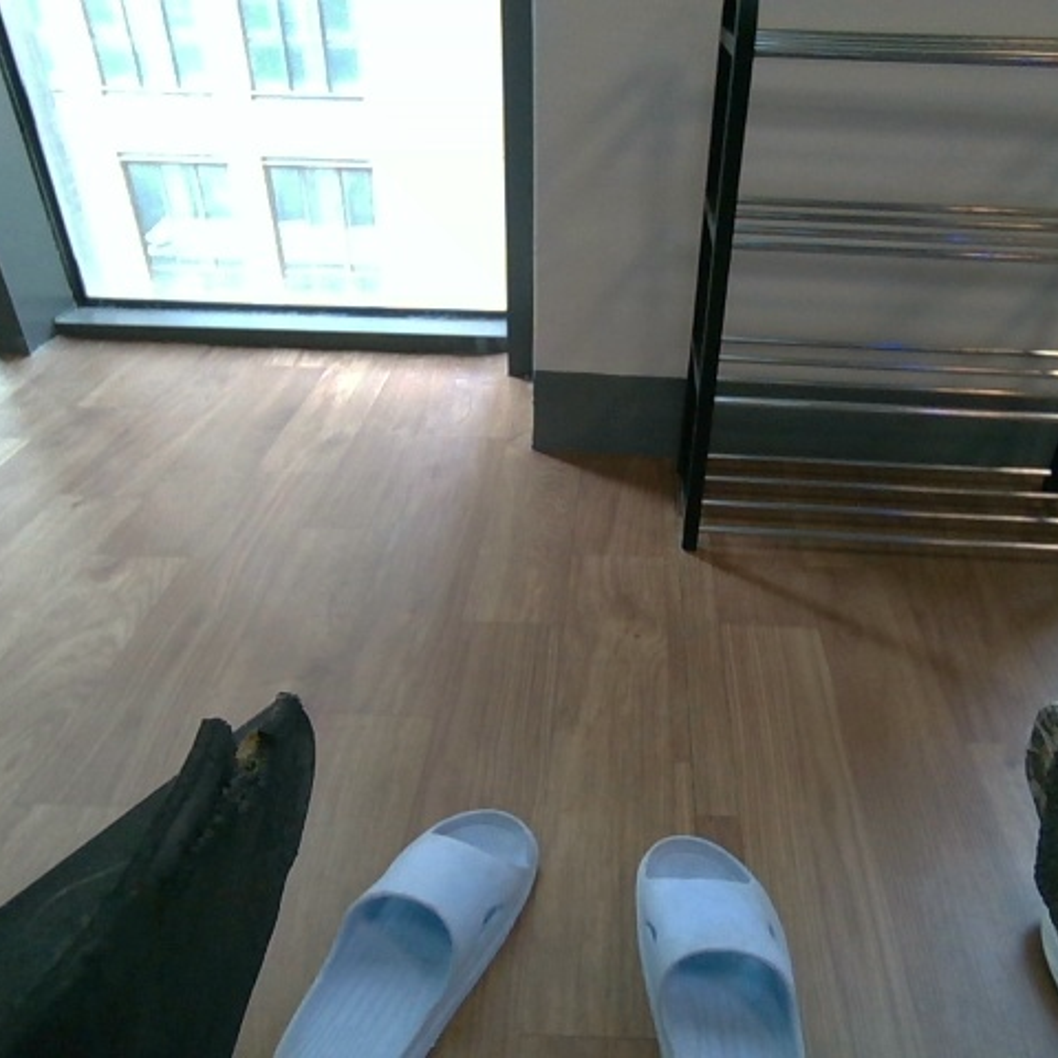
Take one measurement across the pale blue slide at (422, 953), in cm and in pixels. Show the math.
Real size ≈ 9.9 cm
Endpoints: (350, 908), (473, 986)
Size in the image = √((473 − 350)² + (986 − 908)²) = 146 px
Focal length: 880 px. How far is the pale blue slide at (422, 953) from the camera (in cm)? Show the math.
Depth = focal length × real size ÷ size in the image = 880 × 9.9 ÷ 146 = 59.7 cm
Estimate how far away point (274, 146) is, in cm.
175.3
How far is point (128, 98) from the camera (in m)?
1.709
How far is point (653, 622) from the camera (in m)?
0.881
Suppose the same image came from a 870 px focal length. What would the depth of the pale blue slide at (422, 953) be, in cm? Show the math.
Depth = focal length × real size ÷ size in the image = 870 × 9.9 ÷ 146 = 59.0 cm
